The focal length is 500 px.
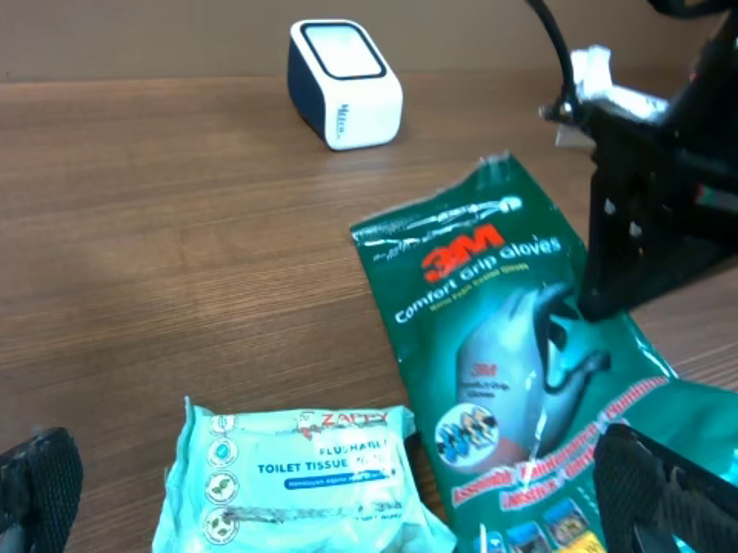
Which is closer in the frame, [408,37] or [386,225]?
[386,225]

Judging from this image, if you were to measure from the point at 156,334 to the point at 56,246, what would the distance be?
11.2 centimetres

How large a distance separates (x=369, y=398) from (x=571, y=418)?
0.352ft

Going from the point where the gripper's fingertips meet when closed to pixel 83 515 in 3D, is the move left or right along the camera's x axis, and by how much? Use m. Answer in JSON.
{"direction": "left", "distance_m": 0.122}

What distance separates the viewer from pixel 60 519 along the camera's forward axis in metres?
0.081

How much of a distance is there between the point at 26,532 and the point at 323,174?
0.412 m

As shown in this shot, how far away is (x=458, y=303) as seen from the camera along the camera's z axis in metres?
0.301

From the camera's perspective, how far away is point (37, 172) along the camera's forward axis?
0.393 metres

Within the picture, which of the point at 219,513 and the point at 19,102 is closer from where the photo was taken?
the point at 219,513

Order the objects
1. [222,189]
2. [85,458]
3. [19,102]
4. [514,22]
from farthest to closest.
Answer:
[514,22], [19,102], [222,189], [85,458]

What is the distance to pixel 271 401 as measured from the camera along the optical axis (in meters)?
0.277

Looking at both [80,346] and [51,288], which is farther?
[51,288]

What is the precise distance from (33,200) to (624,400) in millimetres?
417

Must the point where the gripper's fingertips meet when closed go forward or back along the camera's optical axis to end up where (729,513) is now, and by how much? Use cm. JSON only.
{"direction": "back", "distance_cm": 2.6}

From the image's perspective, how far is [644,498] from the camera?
79 millimetres

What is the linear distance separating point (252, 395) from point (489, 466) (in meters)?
0.131

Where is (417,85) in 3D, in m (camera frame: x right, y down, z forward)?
(0.063, -0.253, 0.662)

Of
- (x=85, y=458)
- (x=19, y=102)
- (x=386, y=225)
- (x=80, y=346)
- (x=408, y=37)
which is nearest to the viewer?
(x=85, y=458)

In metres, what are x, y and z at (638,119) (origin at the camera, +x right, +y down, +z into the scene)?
(0.118, -0.069, 0.224)

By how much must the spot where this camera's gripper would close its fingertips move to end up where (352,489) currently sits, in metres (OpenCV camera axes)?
(-0.001, 0.060, 0.125)

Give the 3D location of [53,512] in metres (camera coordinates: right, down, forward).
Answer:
(-0.053, 0.039, 0.079)

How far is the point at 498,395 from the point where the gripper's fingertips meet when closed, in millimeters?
185

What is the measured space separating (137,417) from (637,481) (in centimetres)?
24.3

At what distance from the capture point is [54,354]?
0.273 m

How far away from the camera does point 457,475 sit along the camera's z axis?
0.813ft

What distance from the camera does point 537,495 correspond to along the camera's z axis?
0.768 feet

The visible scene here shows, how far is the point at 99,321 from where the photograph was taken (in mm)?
296
